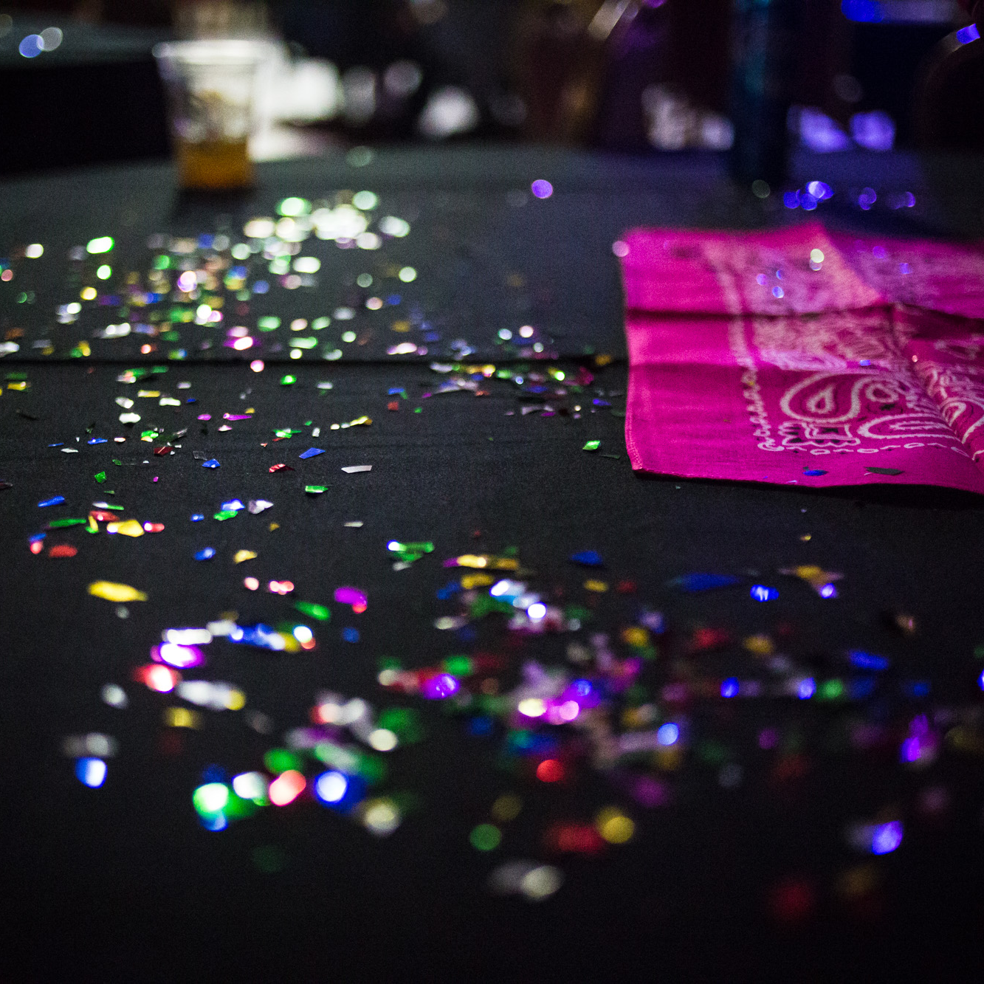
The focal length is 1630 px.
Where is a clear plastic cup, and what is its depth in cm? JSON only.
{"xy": [211, 110], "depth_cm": 107.4}
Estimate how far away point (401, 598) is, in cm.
59.4
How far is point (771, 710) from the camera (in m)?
0.55
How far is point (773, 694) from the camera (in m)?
0.56
